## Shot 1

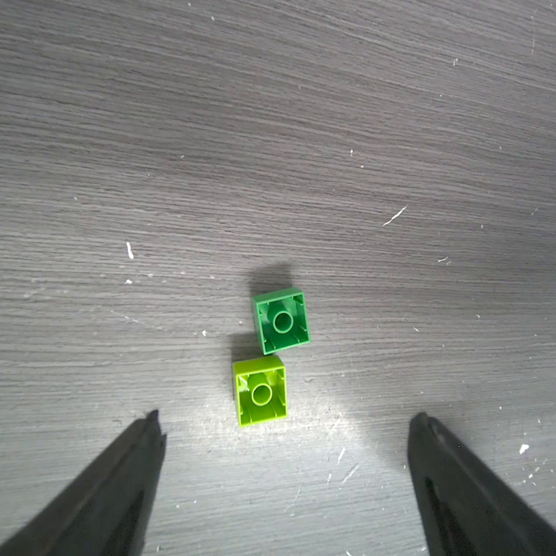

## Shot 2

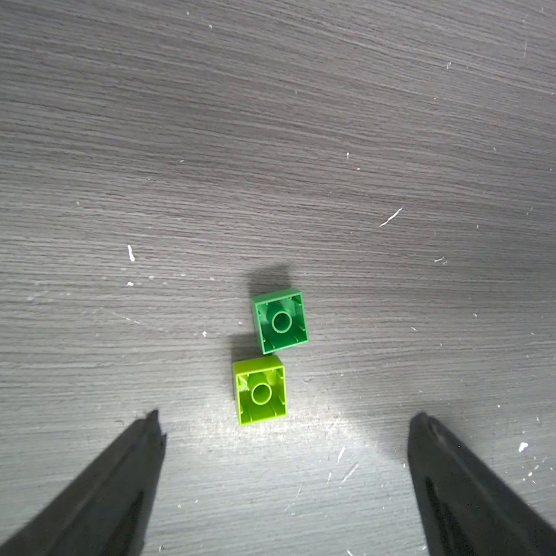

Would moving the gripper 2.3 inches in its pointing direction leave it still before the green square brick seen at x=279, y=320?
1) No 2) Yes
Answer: 2
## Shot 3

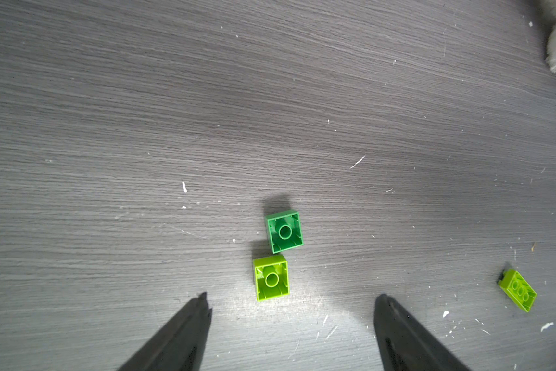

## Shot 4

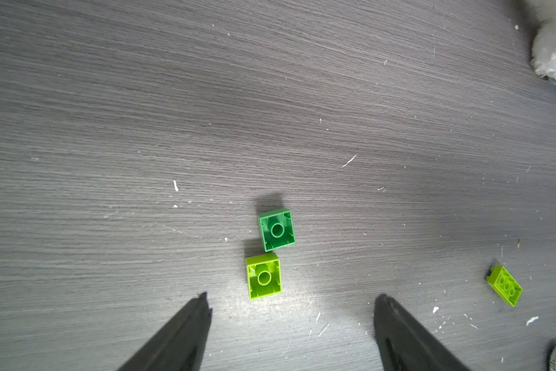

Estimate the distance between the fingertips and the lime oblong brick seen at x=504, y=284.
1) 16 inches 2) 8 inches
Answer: 1
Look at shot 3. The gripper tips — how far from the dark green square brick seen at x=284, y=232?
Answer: 5 inches.
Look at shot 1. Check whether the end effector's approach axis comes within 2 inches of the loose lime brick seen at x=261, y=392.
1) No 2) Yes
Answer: 1
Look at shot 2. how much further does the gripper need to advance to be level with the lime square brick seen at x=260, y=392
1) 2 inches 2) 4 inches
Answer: 2
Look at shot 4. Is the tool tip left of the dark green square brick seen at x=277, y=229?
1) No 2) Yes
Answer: 1
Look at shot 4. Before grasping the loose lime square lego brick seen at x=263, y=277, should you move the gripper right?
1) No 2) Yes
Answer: 1
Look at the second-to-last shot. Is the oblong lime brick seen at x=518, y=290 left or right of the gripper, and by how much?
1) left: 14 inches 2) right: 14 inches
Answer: 2
